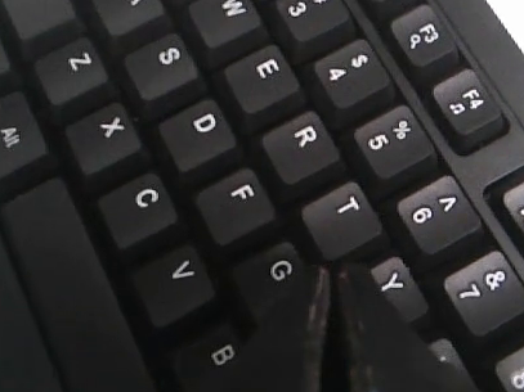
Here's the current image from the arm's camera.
Q1. Would the gripper still be short of the keyboard near (196, 93) after advancing 20 mm in the direction it points? Return a boolean.
A1. True

Q2. Does the end effector need a leftward or rightward shift to align with the key near (7, 144)?
A2. left

Q3. Tell me the along-axis distance from the gripper's tips to the key near (7, 144). Answer in millimetres. Leave out the unit.
A3. 39

